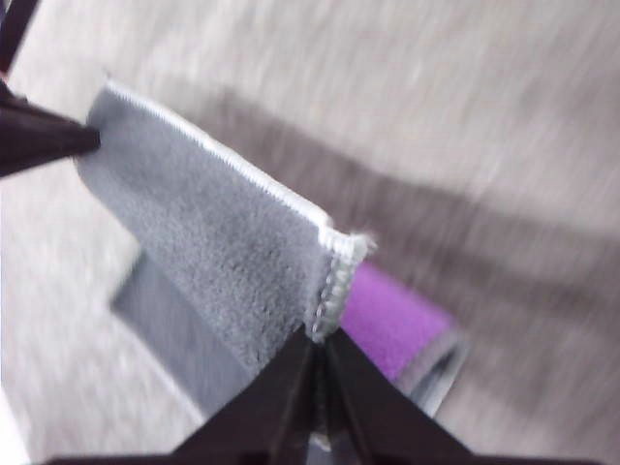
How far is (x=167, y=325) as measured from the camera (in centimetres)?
26.9

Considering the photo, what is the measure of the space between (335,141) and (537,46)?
3.80 inches

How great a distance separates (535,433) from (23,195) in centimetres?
55.0

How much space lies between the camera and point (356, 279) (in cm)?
18.6

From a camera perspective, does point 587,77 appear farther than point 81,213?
No

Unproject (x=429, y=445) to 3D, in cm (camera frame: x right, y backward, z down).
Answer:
(1.7, -6.8, 3.3)

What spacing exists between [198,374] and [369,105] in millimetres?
170

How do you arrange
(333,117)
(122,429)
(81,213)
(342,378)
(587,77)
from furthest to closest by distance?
(81,213), (122,429), (333,117), (587,77), (342,378)

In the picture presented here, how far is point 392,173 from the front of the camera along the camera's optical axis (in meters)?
0.199

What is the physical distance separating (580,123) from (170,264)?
0.174 m

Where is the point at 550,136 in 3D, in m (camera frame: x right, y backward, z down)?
(0.085, -0.161, -0.035)

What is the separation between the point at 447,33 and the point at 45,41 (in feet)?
2.067

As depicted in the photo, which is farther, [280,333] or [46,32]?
[46,32]

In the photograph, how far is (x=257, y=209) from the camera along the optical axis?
6.50 inches

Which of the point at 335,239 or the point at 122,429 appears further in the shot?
the point at 122,429

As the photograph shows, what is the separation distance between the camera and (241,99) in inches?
11.23

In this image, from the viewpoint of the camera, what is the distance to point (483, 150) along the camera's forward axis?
17.5cm

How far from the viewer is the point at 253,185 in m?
0.169

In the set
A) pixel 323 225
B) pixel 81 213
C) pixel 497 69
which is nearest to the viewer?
pixel 323 225

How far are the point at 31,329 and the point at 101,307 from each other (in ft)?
0.394

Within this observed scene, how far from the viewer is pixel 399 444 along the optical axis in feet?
0.225

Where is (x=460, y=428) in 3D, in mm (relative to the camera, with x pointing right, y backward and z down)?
(50, -155, 69)

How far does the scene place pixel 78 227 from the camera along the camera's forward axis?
1.277 ft
